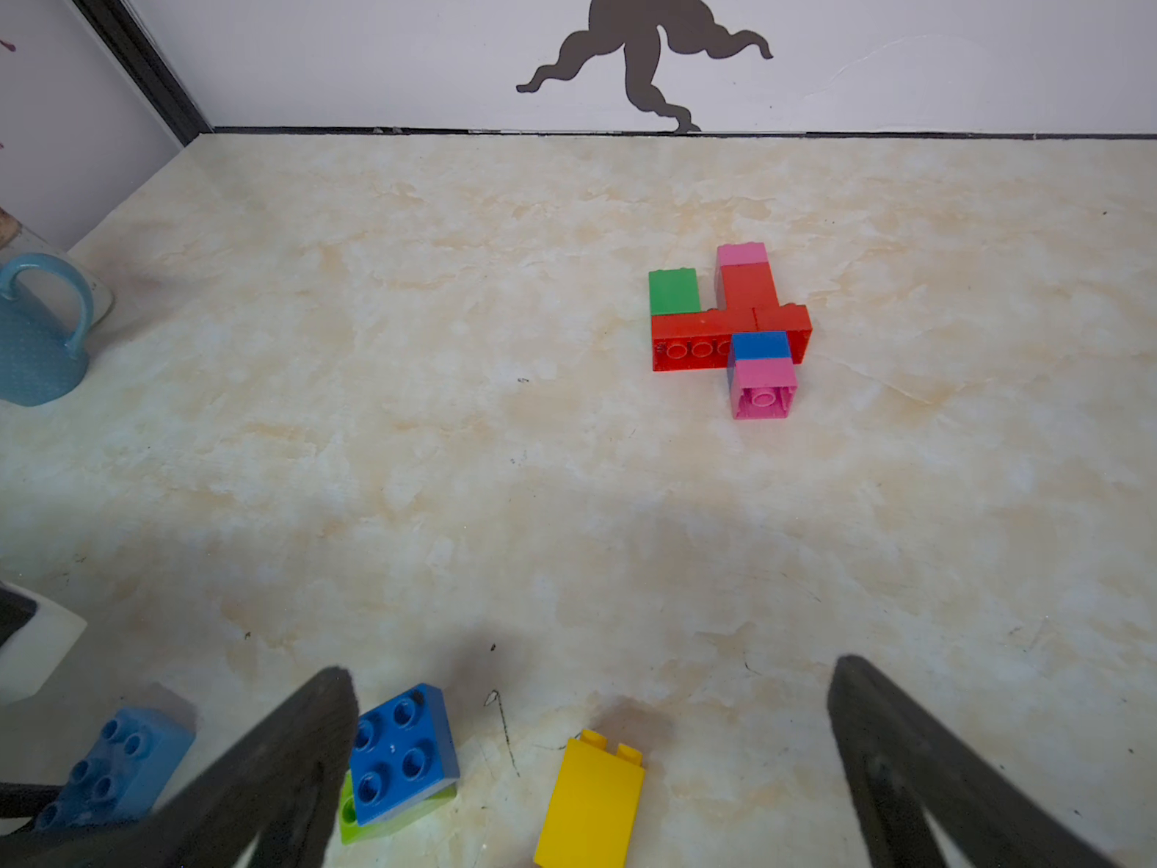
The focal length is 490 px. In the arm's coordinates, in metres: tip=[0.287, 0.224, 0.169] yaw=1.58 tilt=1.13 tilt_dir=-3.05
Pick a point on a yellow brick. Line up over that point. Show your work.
Yellow brick: pixel (593, 805)
Where the gripper would land: (644, 759)
Gap right in the image ≈ -0.020 m
Gap up in the image ≈ -0.014 m
Image right, in the arm's axes = (cos(yaw), sin(yaw)) = (cos(1.58), sin(1.58)) = (-0.009, 1.000)
Image up, in the arm's axes = (-sin(yaw), cos(yaw)) = (-1.000, -0.009)
Move = gap right · image right + gap up · image up = -0.020 · (-0.009, 1.000) + (-0.014) · (-1.000, -0.009) = (0.014, -0.020) m
Goal = tip + move = (0.287, 0.224) + (0.014, -0.020) = (0.301, 0.204) m
Length of the move = √(0.014² + (-0.020)²) = 0.024 m
Lined up already (within 0.02 m)? 0.024 ≥ 0.02, so no
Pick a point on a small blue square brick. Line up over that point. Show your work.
Small blue square brick: pixel (402, 750)
Where the gripper would land: (644, 759)
Gap right in the image ≈ -0.086 m
Gap up in the image ≈ 0.000 m
Image right, in the arm's axes = (cos(yaw), sin(yaw)) = (cos(1.58), sin(1.58)) = (-0.009, 1.000)
Image up, in the arm's axes = (-sin(yaw), cos(yaw)) = (-1.000, -0.009)
Move = gap right · image right + gap up · image up = -0.086 · (-0.009, 1.000) + 0.000 · (-1.000, -0.009) = (0.001, -0.086) m
Goal = tip + move = (0.287, 0.224) + (0.001, -0.086) = (0.288, 0.138) m
Length of the move = √(0.001² + (-0.086)²) = 0.086 m
Lined up already (within 0.02 m)? 0.086 ≥ 0.02, so no
